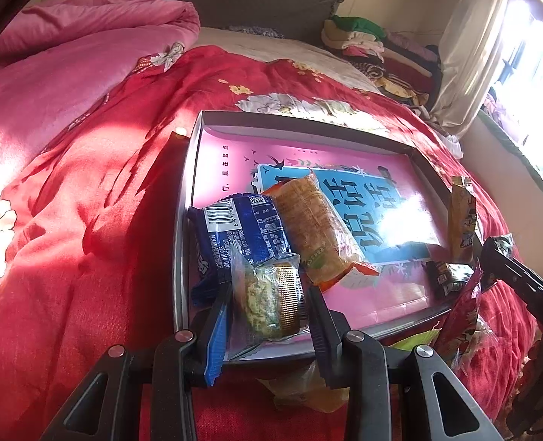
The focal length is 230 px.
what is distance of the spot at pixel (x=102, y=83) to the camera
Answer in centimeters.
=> 24.1
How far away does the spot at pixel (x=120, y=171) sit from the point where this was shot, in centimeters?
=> 17.7
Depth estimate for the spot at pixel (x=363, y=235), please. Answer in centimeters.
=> 19.2
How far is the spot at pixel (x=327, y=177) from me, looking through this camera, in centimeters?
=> 23.2
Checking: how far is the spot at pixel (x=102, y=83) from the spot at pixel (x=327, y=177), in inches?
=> 14.2
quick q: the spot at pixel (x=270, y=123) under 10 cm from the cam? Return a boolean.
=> False
